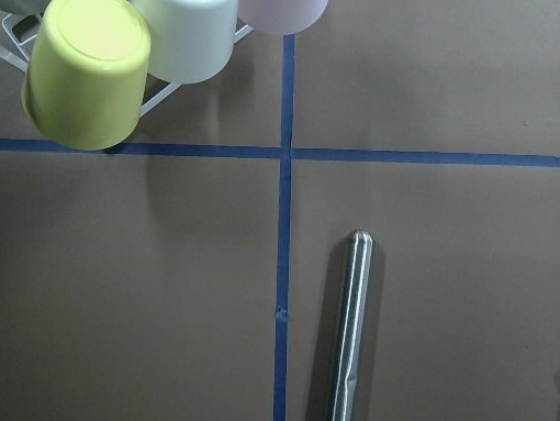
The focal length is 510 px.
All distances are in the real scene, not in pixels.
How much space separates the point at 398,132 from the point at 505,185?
0.335 ft

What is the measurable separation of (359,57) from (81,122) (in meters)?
0.238

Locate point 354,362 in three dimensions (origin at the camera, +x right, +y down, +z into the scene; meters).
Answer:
(0.059, 0.120, 0.404)

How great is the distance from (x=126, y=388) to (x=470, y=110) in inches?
14.53

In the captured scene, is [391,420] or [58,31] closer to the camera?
[58,31]

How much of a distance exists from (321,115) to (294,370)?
21.4 centimetres

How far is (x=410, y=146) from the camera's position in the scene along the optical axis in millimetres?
432

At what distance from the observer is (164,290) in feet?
1.393

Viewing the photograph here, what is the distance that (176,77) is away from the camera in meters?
0.341

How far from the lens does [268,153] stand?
1.413 feet

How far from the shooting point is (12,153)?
0.429 meters

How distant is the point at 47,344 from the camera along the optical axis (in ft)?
1.382

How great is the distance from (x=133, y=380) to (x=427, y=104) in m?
0.336

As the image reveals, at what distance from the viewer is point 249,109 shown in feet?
1.419

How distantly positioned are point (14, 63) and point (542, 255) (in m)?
0.440

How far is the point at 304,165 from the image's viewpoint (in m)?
0.431

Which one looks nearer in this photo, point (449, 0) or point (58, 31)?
point (58, 31)

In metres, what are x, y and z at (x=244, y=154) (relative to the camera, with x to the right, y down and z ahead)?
(-0.030, -0.047, 0.431)

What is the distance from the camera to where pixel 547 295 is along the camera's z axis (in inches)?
16.80

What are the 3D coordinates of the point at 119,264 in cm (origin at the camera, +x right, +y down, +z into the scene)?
(-13.2, 4.4, 42.5)
